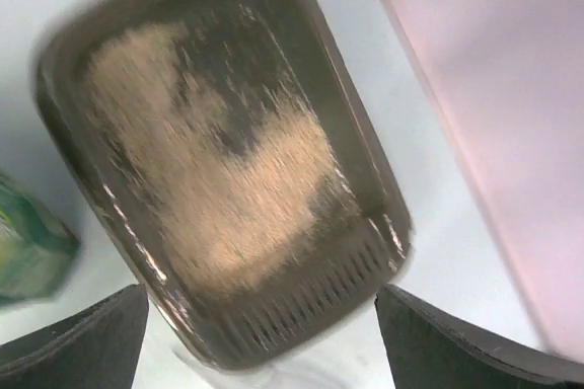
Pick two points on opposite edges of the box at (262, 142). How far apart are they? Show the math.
Actual span: about 25.3 cm
Edges: (103, 225), (357, 93)
Span in the image = sqrt((357 - 103)^2 + (225 - 93)^2) = 286 px
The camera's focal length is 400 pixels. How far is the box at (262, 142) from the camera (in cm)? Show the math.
Distance = focal length * actual span / span in the image = 400 * 25.3 / 286 = 35.4 cm
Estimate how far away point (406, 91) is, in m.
0.47
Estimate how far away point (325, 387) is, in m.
0.48
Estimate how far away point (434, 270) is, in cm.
50.3
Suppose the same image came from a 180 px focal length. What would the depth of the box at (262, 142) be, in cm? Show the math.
Distance = focal length * actual span / span in the image = 180 * 25.3 / 286 = 15.9 cm
